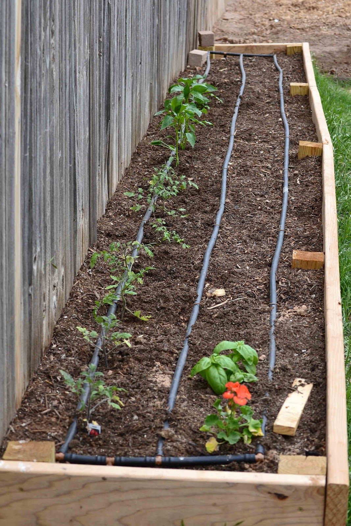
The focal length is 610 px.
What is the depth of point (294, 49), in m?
8.195
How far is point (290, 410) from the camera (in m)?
2.418
